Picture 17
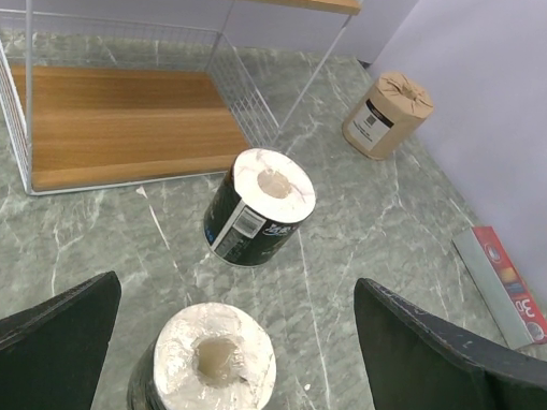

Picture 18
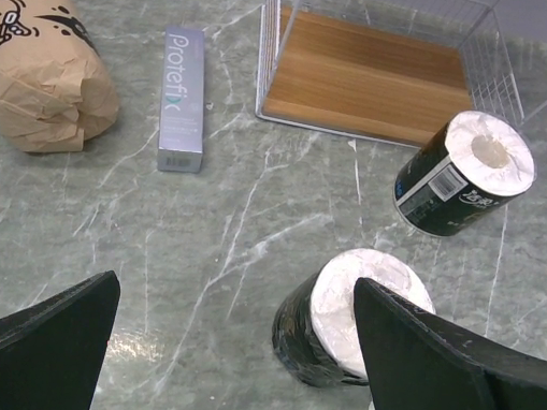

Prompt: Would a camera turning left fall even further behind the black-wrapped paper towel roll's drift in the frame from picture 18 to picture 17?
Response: no

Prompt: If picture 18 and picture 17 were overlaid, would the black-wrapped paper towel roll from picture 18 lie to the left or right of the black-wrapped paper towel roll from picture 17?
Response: right

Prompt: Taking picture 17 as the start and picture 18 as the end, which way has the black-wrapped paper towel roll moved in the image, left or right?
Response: right

